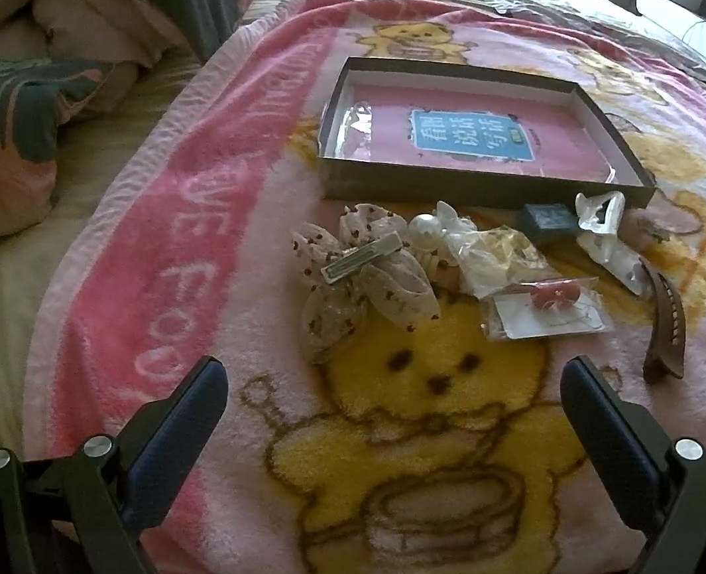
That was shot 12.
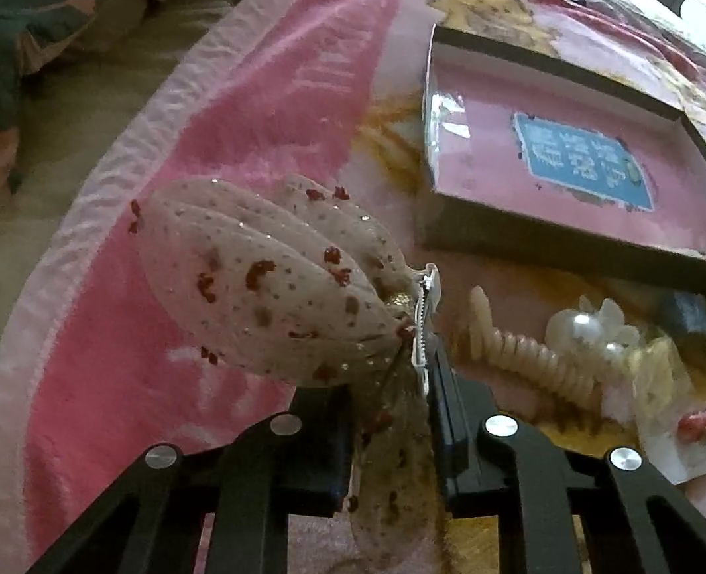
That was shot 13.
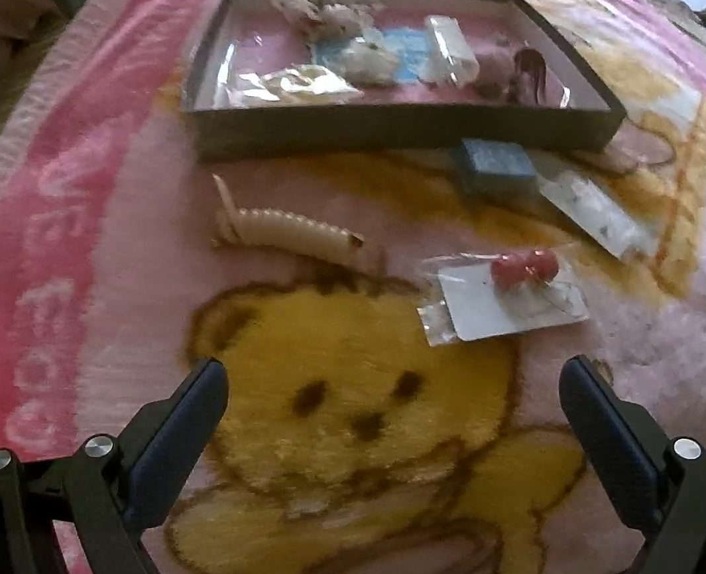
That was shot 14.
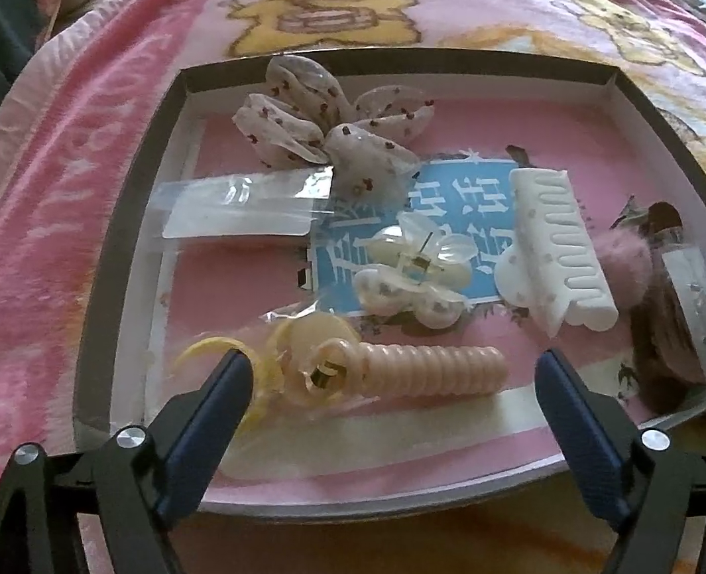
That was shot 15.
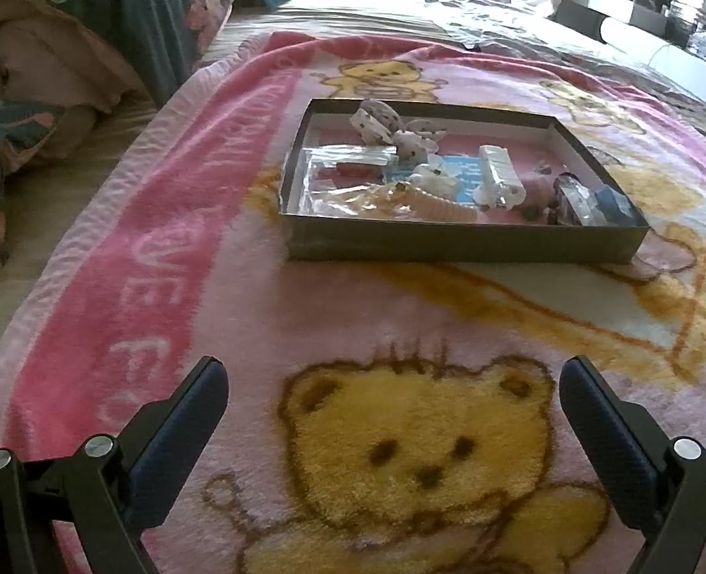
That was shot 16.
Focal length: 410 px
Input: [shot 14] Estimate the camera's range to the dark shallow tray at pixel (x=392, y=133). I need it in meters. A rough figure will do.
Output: 0.23 metres.
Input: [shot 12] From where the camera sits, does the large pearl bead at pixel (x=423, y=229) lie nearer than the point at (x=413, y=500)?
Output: No.
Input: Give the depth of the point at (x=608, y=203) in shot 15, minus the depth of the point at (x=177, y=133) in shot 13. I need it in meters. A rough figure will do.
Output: -0.05 metres.
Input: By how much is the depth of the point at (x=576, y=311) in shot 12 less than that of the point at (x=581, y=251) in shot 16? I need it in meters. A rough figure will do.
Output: 0.05 metres.
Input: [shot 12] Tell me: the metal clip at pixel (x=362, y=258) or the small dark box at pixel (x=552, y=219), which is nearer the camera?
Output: The metal clip.
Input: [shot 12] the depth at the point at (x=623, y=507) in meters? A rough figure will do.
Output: 0.07 metres.
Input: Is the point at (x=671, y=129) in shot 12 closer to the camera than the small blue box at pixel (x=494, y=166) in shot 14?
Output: No.
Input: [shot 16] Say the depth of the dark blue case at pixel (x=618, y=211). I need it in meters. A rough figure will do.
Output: 0.28 metres.
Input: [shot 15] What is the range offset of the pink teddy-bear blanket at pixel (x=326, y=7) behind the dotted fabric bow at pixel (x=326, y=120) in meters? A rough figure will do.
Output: 0.12 metres.
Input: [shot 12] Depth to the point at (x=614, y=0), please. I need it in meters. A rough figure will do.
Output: 1.75 metres.
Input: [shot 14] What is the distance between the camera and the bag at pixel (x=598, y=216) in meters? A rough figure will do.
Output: 0.21 metres.
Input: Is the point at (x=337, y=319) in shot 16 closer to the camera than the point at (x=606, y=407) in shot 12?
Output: No.
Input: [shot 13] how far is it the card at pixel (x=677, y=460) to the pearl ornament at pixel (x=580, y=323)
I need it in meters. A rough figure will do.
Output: 0.10 metres.
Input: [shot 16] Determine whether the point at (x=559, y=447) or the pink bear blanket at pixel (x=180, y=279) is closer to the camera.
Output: The point at (x=559, y=447).
